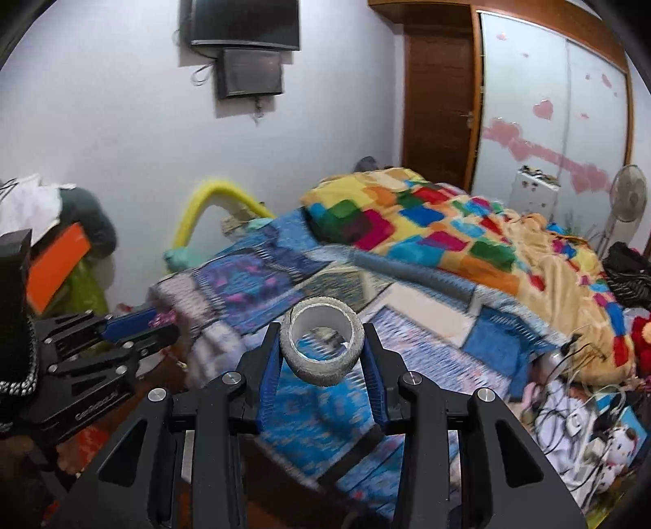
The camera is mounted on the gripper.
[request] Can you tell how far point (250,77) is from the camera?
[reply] 95.0 centimeters
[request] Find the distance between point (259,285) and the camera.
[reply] 54.3 centimeters
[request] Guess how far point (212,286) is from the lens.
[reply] 53.5 centimeters
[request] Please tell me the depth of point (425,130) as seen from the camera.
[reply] 225.2 centimeters
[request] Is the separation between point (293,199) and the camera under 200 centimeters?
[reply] Yes
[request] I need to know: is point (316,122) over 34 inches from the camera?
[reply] Yes
